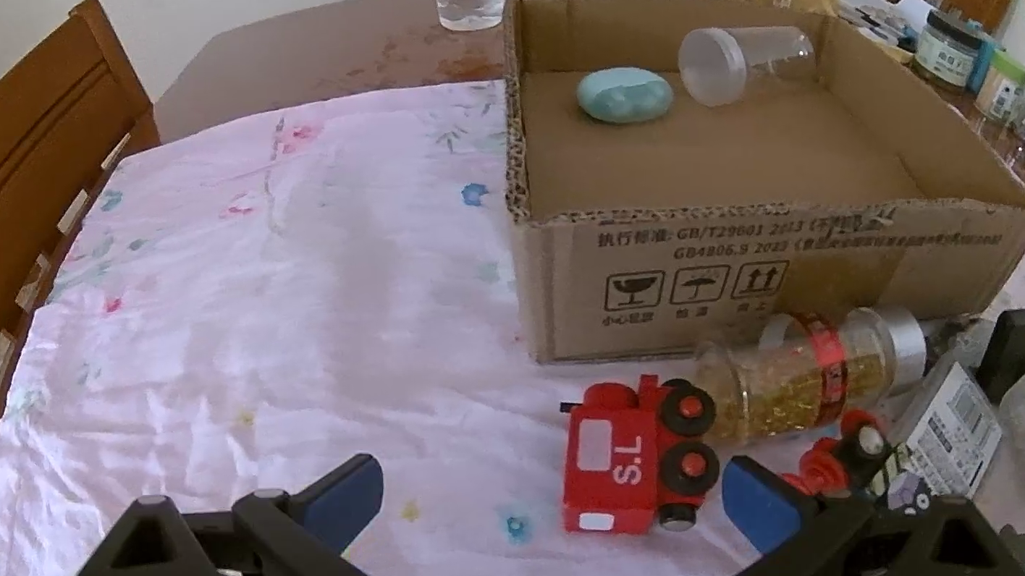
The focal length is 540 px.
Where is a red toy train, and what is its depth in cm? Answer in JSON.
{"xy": [640, 465], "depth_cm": 16.1}
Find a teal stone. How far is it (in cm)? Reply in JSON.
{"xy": [617, 96], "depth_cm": 28.9}
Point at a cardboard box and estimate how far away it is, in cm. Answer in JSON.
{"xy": [838, 191], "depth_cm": 26.8}
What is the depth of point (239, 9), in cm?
94.6
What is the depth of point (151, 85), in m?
1.010
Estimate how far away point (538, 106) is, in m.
0.316
